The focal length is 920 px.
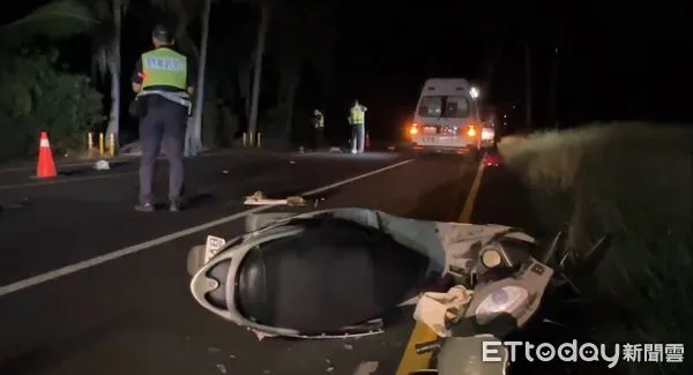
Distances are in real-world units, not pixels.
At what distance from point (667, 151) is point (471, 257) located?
5.68ft

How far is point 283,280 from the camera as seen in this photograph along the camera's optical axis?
5043 mm

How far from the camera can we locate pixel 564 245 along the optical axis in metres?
6.93

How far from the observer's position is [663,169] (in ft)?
19.9

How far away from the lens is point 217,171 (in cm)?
1972

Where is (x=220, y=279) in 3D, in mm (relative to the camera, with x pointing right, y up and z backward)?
(-706, -516, -5137)

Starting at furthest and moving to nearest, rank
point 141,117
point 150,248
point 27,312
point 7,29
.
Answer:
point 7,29, point 141,117, point 150,248, point 27,312

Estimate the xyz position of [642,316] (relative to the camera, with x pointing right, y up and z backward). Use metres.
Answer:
(1.81, -0.79, -5.63)

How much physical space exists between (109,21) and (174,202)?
18.7 m

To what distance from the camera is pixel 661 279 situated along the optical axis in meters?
6.00

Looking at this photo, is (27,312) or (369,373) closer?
(369,373)

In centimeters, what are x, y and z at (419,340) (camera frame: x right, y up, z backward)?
(45, -94, -563)

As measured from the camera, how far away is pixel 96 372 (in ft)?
16.3

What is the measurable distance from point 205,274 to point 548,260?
79.3 inches

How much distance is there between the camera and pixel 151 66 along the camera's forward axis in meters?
10.7

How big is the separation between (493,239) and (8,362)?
9.38ft

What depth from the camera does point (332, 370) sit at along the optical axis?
510cm

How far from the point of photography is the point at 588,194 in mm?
8586

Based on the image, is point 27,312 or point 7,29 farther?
point 7,29

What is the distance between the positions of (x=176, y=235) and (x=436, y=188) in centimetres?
736

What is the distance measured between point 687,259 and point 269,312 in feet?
9.12

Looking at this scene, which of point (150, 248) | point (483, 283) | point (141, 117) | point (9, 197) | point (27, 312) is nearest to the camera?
point (483, 283)

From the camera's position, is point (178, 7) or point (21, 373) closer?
point (21, 373)
